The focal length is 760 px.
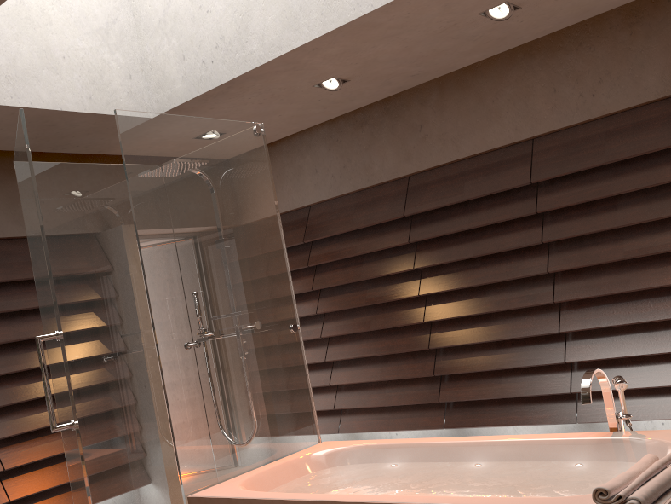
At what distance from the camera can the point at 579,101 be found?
14.9 feet

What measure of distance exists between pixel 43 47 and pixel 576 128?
3112mm

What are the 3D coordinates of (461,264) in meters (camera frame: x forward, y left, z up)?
(5.14, -0.86, -0.09)

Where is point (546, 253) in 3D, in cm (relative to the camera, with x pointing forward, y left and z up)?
(471, -133, -1)

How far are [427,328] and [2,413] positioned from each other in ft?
9.24

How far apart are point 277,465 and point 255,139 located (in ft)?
5.41

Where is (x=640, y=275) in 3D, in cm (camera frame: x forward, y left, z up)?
(433, -177, -13)

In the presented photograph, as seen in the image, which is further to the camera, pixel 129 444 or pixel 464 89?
pixel 464 89

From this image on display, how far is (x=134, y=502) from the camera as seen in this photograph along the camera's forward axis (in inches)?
159

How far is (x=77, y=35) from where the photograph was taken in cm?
436

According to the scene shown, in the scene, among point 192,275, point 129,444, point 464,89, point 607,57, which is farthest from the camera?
point 464,89

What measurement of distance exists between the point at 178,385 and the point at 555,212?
262 cm

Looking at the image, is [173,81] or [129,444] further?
[173,81]

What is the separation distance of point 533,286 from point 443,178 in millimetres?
989

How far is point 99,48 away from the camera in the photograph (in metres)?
4.46

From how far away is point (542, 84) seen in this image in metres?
4.68

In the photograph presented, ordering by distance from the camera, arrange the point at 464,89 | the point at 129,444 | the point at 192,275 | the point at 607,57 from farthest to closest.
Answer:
the point at 464,89 → the point at 607,57 → the point at 129,444 → the point at 192,275

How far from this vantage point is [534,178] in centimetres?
468

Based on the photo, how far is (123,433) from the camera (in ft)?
13.3

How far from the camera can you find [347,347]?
19.0 ft

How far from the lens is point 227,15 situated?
4168mm

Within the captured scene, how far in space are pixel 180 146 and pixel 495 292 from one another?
2384 mm

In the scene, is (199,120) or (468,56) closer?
(199,120)
